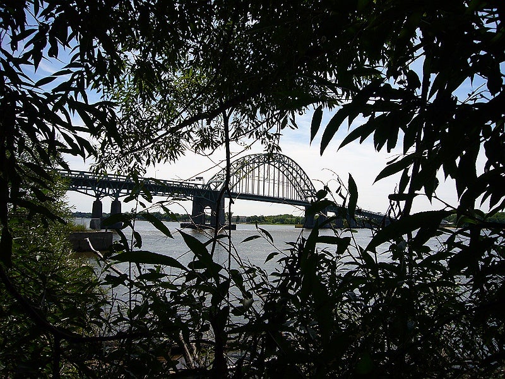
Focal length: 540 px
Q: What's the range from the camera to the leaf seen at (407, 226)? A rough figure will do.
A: 0.67 metres
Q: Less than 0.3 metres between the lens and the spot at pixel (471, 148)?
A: no
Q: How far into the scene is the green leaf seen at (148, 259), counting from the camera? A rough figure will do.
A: 0.69 metres
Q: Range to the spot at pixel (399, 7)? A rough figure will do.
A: 0.66 metres
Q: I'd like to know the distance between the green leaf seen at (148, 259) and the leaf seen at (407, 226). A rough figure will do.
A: 0.33 metres
